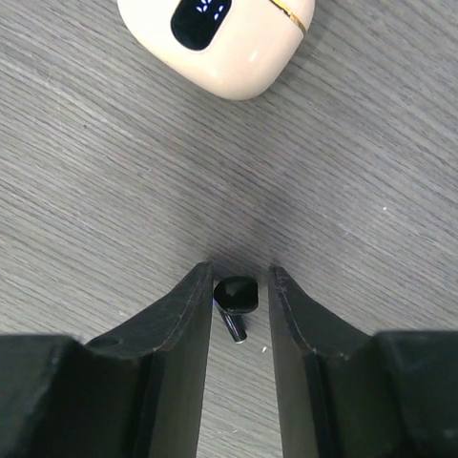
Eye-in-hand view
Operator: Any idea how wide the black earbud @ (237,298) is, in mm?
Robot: 15 mm or so.
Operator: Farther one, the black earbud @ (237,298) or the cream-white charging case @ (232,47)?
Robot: The black earbud sits farther back.
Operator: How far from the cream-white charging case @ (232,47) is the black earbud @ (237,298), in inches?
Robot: 3.6 in
